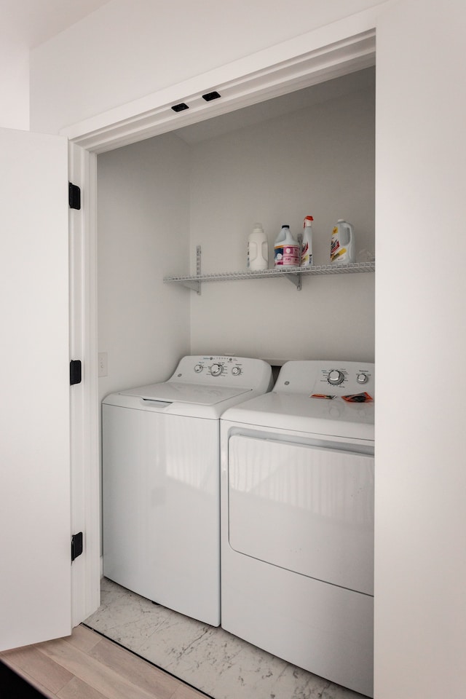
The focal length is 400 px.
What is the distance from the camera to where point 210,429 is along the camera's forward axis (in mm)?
1690

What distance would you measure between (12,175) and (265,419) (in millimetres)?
1379

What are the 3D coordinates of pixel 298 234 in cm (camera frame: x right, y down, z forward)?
(38, -68, 234)

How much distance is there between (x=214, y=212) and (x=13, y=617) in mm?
2395

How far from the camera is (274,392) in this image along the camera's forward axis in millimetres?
2105

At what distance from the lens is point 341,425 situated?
1.41 m

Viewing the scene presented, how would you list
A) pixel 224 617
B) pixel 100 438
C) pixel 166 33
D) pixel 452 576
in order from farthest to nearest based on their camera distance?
pixel 100 438, pixel 224 617, pixel 166 33, pixel 452 576

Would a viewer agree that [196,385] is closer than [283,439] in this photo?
No

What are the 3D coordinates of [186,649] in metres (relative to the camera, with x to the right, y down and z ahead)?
(-0.19, 1.24, 1.65)

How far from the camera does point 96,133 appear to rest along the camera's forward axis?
162cm

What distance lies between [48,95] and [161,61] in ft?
2.14

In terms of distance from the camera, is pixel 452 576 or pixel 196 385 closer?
pixel 452 576

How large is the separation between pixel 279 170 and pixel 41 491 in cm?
214

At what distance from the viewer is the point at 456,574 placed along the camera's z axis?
892 millimetres

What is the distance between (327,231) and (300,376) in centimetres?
85

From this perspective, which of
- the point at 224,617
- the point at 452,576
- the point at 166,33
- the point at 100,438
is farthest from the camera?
the point at 100,438

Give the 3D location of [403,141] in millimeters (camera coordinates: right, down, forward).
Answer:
(411, -500, 956)

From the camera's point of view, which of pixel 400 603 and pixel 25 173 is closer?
pixel 400 603

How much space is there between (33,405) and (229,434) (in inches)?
31.9

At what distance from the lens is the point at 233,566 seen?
5.45ft

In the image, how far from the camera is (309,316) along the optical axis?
233cm

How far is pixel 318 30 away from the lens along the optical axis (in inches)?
43.5

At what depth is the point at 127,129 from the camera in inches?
62.6
